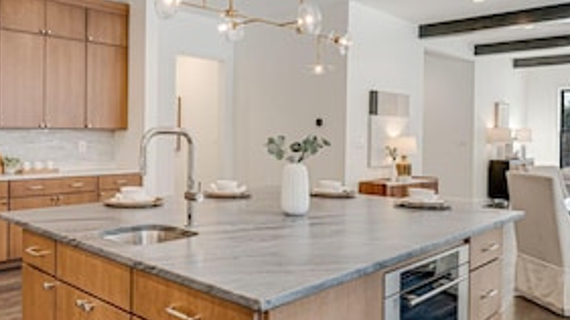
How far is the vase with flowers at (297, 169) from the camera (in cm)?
241.4
